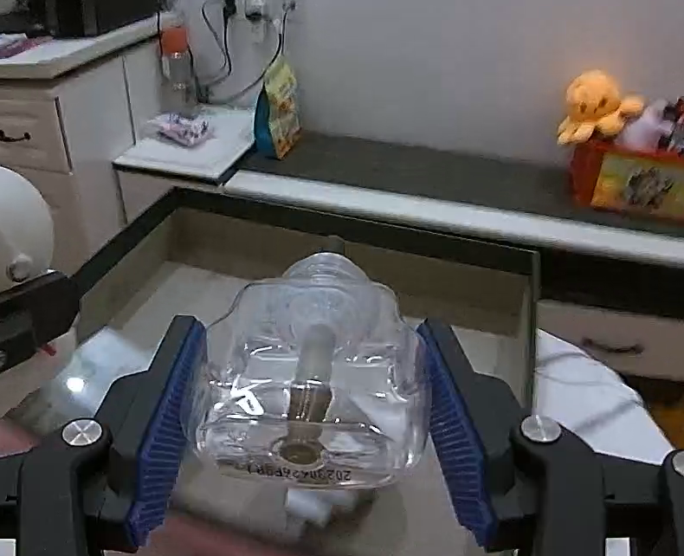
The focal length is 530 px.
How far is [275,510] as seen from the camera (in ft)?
0.803

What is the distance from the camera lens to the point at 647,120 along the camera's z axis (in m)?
0.980

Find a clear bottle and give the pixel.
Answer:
(309, 376)

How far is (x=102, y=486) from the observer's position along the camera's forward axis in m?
0.072

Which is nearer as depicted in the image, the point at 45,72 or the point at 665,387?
the point at 45,72

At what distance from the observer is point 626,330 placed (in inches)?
41.01

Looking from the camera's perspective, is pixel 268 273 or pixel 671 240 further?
pixel 671 240

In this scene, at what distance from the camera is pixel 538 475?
7.6 centimetres

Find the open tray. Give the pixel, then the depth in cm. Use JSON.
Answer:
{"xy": [530, 298], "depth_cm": 31.8}

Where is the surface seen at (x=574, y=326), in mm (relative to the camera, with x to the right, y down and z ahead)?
(495, 115, 1065)

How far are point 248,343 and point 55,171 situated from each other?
1129 mm

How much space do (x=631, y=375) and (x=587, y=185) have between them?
1.506 ft

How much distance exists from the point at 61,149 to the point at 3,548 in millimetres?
994

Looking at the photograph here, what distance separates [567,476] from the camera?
7.1 cm

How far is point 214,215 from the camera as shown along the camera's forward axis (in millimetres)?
392

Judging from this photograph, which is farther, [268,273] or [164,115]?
[164,115]

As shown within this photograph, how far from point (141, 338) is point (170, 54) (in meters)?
1.129

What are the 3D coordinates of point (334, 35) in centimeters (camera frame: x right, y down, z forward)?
(-1.3, -59.9, 123.5)

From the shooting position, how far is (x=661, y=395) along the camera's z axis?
1.132 m
